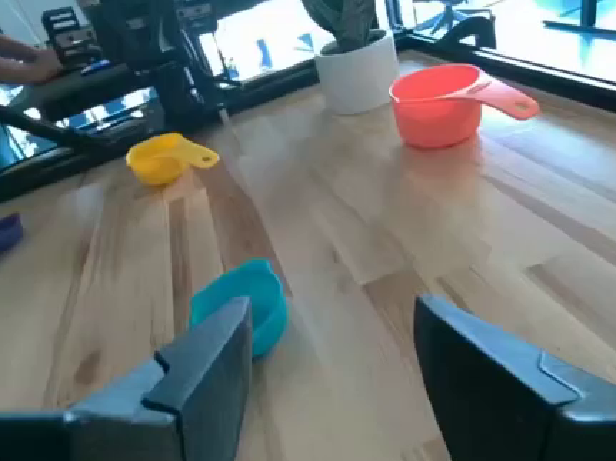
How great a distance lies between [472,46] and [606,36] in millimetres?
2894

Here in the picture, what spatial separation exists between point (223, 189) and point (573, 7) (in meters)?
3.839

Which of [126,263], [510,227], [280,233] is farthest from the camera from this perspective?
[126,263]

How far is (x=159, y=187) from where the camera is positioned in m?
0.557

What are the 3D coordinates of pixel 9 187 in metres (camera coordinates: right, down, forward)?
(-0.447, -0.064, 0.676)

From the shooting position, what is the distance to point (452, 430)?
8.6 centimetres

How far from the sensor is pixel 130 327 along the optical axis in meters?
0.346

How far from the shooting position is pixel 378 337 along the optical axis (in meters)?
0.274

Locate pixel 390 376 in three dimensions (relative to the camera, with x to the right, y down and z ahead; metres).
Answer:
(0.045, 0.079, 0.250)

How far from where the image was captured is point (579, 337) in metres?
0.238

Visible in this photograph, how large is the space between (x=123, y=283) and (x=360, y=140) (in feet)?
0.930

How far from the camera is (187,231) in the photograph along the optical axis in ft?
1.465

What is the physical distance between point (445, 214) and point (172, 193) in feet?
1.038

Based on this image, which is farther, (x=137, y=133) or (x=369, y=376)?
(x=137, y=133)

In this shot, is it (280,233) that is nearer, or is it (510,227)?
(510,227)

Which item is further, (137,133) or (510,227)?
(137,133)

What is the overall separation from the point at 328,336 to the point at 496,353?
21.6 centimetres

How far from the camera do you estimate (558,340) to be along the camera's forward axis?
0.786 feet

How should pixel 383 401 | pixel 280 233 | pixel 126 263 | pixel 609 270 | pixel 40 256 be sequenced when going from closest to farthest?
pixel 383 401 < pixel 609 270 < pixel 280 233 < pixel 126 263 < pixel 40 256

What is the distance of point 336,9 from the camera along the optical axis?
524 mm

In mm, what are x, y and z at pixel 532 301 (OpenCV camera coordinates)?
(128, 41, 265)

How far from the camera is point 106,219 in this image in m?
0.522

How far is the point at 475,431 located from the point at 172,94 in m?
0.680
